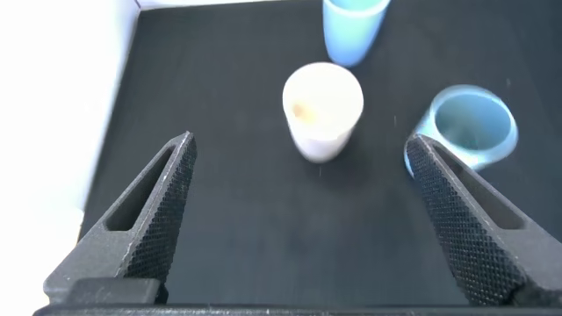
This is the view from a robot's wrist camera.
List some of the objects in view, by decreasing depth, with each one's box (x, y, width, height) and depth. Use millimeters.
1. light blue cup: [323, 0, 67, 67]; 338 mm
2. white cup: [283, 62, 81, 101]; 324 mm
3. light blue cup: [414, 85, 104, 86]; 287 mm

